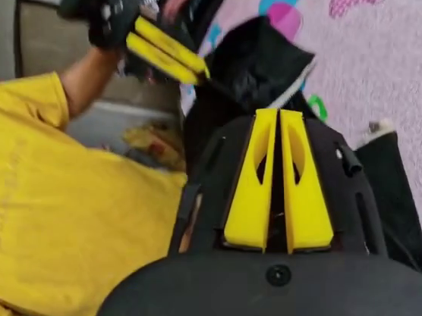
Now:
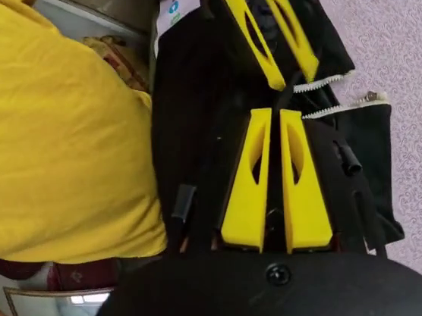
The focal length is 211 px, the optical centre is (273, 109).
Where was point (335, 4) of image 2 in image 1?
[314, 44]
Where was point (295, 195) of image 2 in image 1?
on the gripper
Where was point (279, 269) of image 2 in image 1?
on the gripper
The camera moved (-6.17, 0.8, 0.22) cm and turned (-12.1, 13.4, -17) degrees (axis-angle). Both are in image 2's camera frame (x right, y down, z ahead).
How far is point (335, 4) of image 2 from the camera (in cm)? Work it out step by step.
In image 1: (314, 44)
Lens distortion: too large to triangulate
Estimated depth ≈ 27.6 cm
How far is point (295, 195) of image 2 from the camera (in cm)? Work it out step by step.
In image 1: it moves with the camera, so can't triangulate
Estimated depth ≈ 7.1 cm
